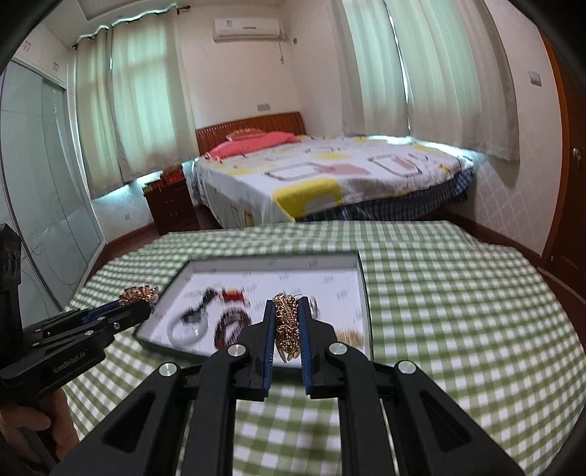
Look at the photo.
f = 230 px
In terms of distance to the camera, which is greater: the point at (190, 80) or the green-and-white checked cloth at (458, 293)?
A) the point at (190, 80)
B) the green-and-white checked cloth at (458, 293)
A
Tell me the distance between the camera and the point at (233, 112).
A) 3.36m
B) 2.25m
B
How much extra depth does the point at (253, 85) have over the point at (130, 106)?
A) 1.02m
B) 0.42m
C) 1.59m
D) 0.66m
D
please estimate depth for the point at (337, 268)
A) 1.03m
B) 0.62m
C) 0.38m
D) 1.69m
C
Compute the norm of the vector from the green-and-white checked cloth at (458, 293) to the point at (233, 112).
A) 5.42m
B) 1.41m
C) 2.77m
C
